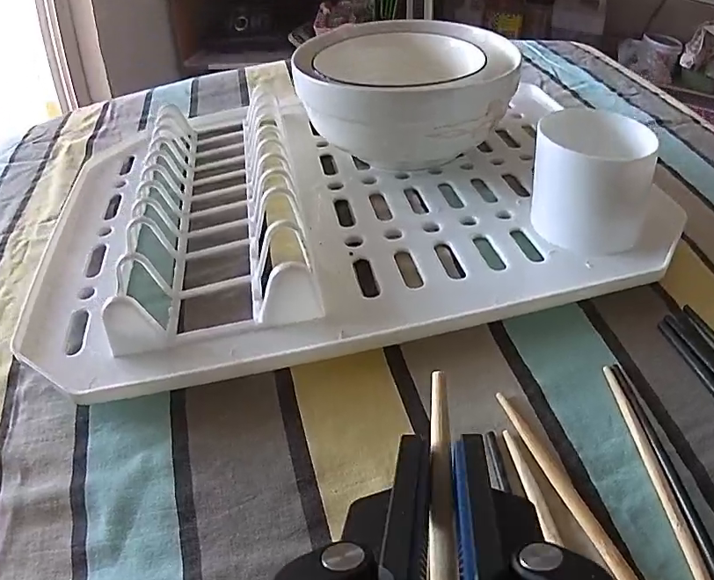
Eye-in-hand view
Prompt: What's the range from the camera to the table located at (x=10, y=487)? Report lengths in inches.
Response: approx. 8 inches

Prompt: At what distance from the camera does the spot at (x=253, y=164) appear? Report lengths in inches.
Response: approx. 15 inches

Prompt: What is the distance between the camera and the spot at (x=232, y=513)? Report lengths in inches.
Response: approx. 8 inches

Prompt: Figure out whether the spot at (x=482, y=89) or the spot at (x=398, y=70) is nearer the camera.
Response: the spot at (x=482, y=89)

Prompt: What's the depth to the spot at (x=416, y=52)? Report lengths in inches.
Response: approx. 15 inches

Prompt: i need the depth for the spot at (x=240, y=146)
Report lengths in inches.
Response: approx. 16 inches

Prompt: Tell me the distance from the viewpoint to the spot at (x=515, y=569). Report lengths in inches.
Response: approx. 3 inches

